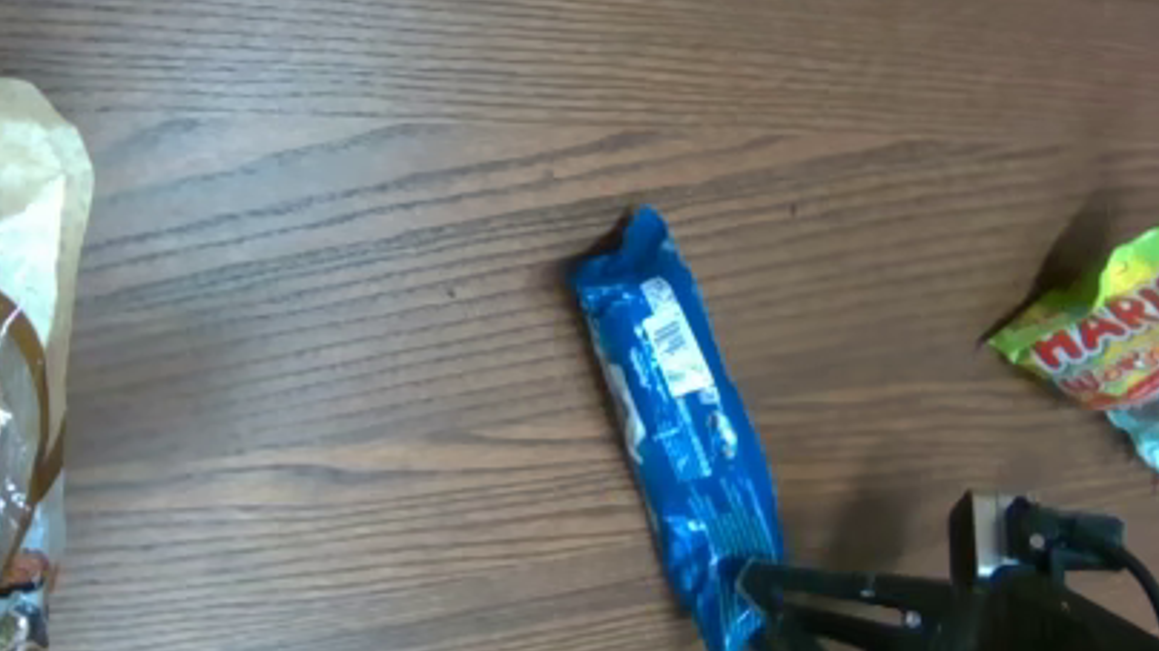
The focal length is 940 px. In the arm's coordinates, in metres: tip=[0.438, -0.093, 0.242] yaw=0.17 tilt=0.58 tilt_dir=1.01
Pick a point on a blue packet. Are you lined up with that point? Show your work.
Blue packet: pixel (695, 445)
Going straight down, the gripper lands at: (171, 355)
Gap right in the image ≈ 0.198 m
Gap up in the image ≈ -0.039 m
Image right, in the arm's axes = (cos(yaw), sin(yaw)) = (cos(0.17), sin(0.17)) = (0.986, 0.169)
Image up, in the arm's axes = (-sin(yaw), cos(yaw)) = (-0.169, 0.986)
Move = gap right × image right + gap up × image up = 0.198 × (0.986, 0.169) + (-0.039) × (-0.169, 0.986) = (0.202, -0.005) m
Goal = tip + move = (0.438, -0.093) + (0.202, -0.005) = (0.640, -0.098) m
Distance to move = √(0.202² + (-0.005)²) = 0.202 m
Lined up (within 0.02 m)? 0.202 ≥ 0.02, so no
